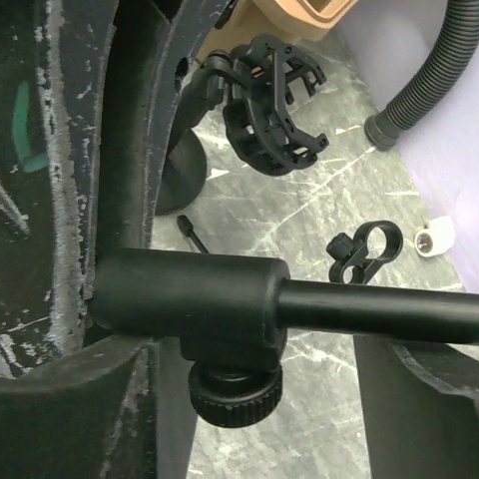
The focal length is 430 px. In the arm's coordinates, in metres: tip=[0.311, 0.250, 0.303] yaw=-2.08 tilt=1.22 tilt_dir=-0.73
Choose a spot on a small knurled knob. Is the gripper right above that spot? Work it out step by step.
Small knurled knob: pixel (235, 394)
Where the gripper would land: (130, 338)
Gap right in the picture ≈ -0.030 m (measured in the arm's xy plane; from this camera angle, the point appears right of the landing spot)
Gap up in the picture ≈ -0.030 m
Picture right, in the arm's axes = (cos(yaw), sin(yaw)) = (cos(-2.08), sin(-2.08)) = (-0.487, -0.873)
Picture up, in the arm's axes = (-sin(yaw), cos(yaw)) = (0.873, -0.487)
Move = gap right × picture right + gap up × picture up = -0.030 × (-0.487, -0.873) + (-0.030) × (0.873, -0.487) = (-0.012, 0.041) m
Goal = tip + move = (0.311, 0.250) + (-0.012, 0.041) = (0.299, 0.291) m
Length of the move = √((-0.012)² + 0.041²) = 0.043 m
Lined up (within 0.02 m)? 0.043 ≥ 0.02, so no
